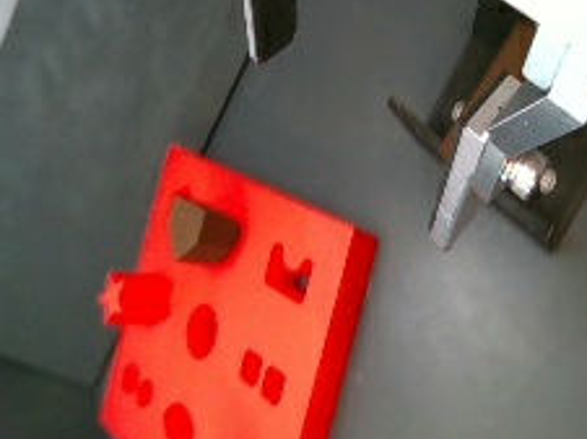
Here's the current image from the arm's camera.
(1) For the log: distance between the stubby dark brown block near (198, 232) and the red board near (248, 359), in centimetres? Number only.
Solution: 9.5
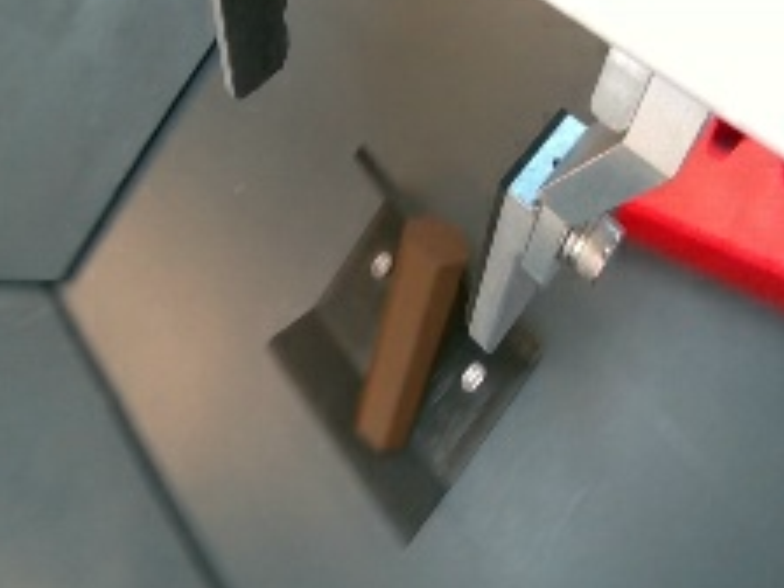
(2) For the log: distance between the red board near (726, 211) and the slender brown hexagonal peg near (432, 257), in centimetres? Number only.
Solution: 13.7
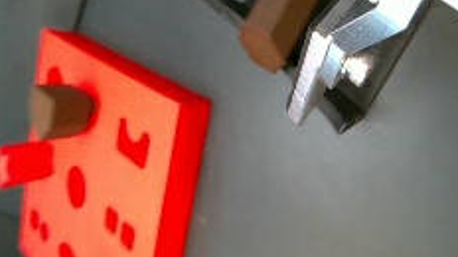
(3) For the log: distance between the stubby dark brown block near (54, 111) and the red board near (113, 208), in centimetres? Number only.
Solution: 9.8
